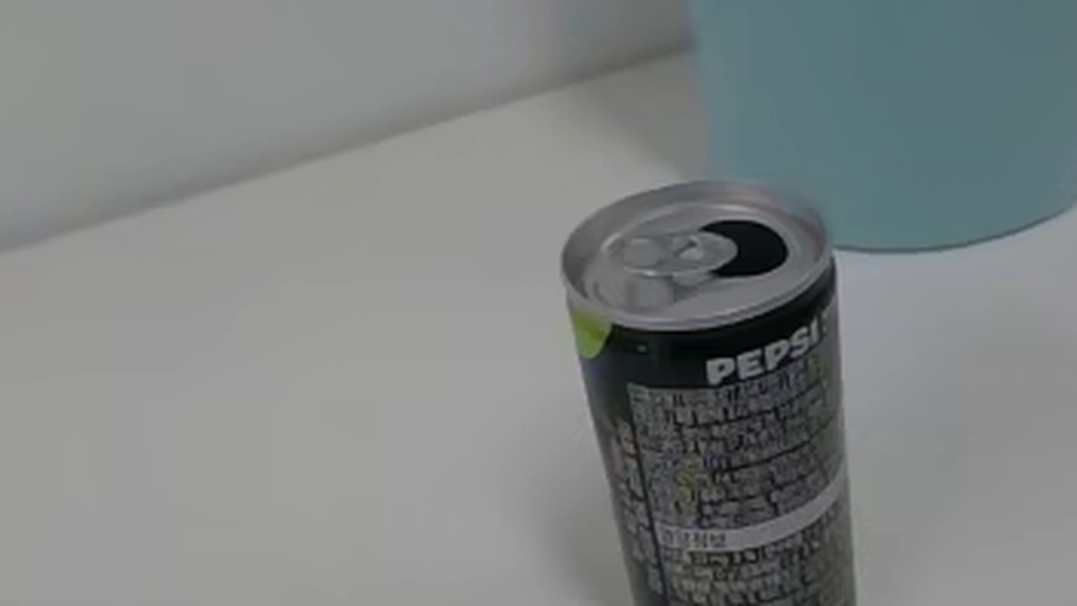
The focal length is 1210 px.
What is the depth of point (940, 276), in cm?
40.1
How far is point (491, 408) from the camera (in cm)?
37.2
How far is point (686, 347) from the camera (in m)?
0.215
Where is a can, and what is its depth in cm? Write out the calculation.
Location: (717, 454)
Opposite edges: (603, 461), (842, 410)
Span in the image = sqrt((842 - 603)^2 + (461 - 410)^2) = 244 px
Real span: about 4.9 cm
Depth = focal length * real span / span in the image = 1210 * 4.9 / 244 = 24.3 cm
